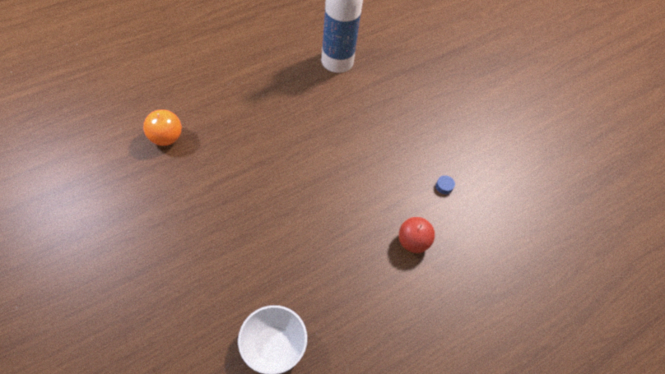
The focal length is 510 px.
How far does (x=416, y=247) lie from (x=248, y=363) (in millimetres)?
351

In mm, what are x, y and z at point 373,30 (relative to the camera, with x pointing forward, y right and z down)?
(1270, 102, -388)

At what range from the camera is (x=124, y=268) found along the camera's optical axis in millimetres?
908

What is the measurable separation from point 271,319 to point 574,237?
612 mm

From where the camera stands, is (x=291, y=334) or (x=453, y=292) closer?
(x=291, y=334)

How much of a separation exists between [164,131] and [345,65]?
1.413 feet

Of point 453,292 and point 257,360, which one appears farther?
point 453,292

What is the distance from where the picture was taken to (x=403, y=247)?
0.946 meters

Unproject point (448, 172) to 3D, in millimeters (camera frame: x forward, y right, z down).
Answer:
(1065, 242, -31)

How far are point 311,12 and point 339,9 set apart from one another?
27.1 cm

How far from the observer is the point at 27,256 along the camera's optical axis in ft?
2.977

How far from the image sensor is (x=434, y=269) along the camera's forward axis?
3.112ft

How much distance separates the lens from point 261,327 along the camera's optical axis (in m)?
0.863

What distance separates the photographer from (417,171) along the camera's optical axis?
3.478 ft

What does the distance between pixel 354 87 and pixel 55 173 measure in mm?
640

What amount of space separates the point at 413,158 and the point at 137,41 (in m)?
0.691

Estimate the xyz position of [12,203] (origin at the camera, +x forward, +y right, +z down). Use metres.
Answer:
(0.958, -0.591, 0.030)

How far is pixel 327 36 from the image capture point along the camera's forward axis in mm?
1112

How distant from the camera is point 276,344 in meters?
0.854

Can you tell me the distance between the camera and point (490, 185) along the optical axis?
3.462 feet
